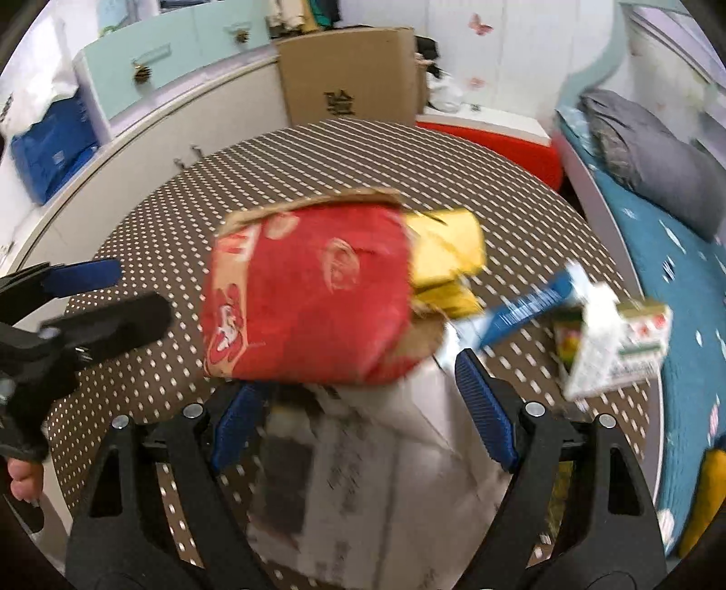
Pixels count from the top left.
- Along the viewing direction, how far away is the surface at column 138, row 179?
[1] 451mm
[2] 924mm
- [1] 451mm
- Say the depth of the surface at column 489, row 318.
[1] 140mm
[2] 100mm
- [1] 140mm
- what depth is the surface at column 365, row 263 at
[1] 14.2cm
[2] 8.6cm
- [2] 8.6cm
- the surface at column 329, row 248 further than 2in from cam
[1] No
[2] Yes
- [2] Yes
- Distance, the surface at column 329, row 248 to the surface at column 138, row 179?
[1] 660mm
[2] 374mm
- [1] 660mm
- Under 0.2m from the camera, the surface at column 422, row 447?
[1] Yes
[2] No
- [1] Yes
